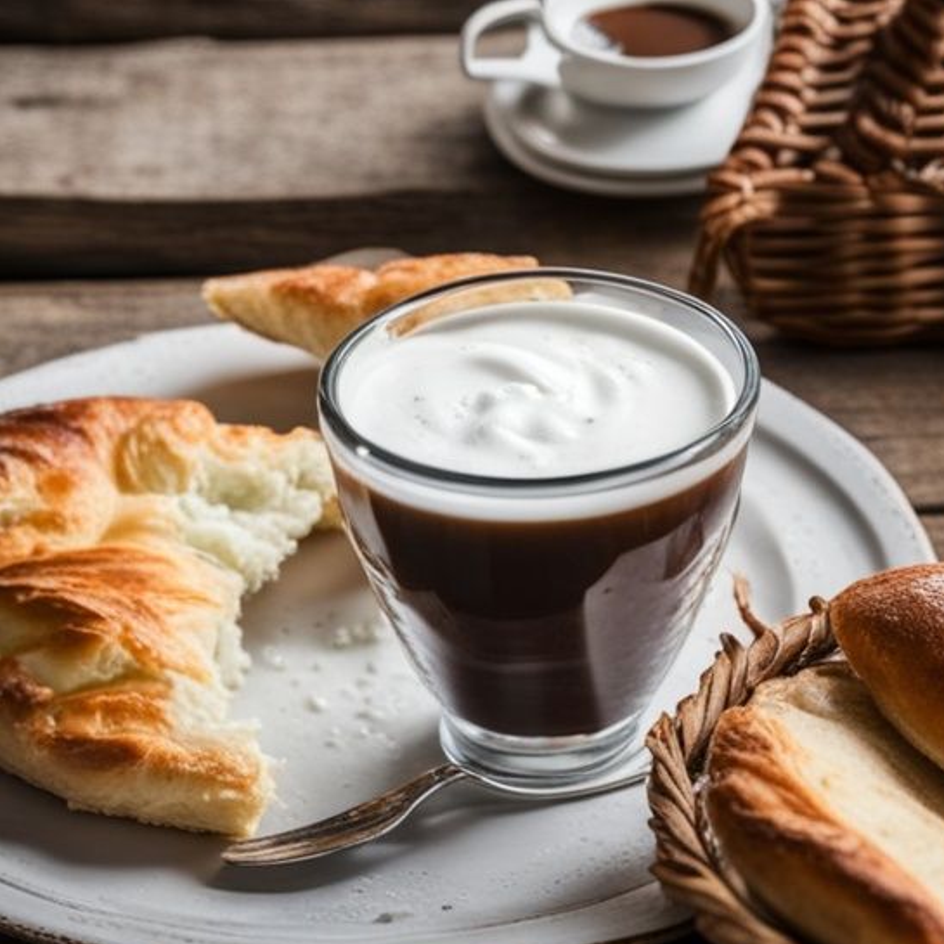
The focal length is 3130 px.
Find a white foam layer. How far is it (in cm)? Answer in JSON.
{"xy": [536, 404], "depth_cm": 62.6}
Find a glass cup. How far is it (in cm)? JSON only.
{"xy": [539, 546], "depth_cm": 60.4}
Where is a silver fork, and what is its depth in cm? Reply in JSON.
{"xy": [400, 806], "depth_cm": 62.7}
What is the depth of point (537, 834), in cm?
63.0
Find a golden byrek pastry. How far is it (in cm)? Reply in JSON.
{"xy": [92, 596], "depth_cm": 65.2}
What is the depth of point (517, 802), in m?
0.640
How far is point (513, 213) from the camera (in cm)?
88.1
